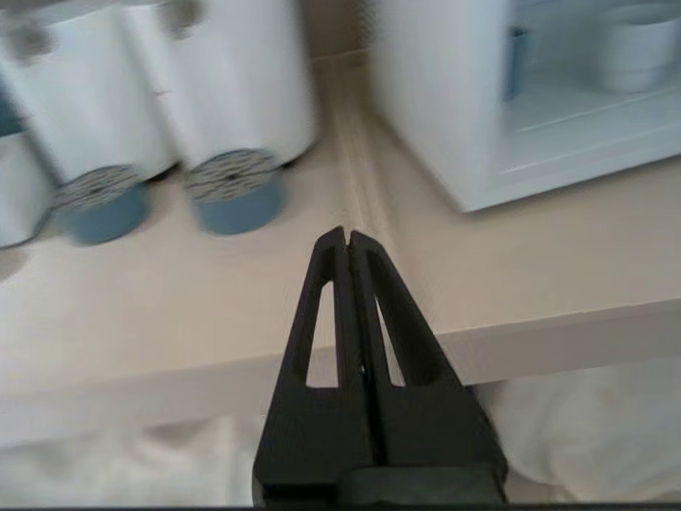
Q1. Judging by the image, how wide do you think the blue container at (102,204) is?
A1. 4.3 inches

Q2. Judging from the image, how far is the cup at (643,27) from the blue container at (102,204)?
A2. 24.9 inches

